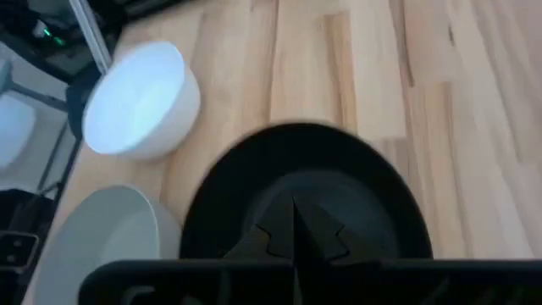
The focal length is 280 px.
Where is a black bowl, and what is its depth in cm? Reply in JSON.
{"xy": [306, 158], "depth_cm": 20.1}
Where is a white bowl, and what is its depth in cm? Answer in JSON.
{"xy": [144, 102], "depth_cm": 39.3}
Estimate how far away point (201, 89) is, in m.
0.38
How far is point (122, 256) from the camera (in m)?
0.31
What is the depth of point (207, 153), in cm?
32.3
